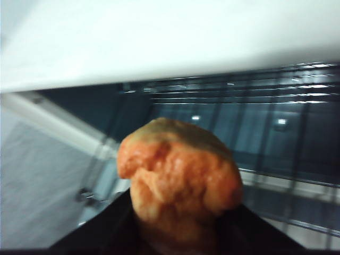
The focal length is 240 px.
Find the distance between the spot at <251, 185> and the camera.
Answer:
0.217 metres
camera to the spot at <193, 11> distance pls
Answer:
0.076 metres
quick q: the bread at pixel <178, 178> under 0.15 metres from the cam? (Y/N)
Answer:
Y
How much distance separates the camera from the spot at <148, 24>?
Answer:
0.088 metres
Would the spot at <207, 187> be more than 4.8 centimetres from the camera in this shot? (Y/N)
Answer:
Y
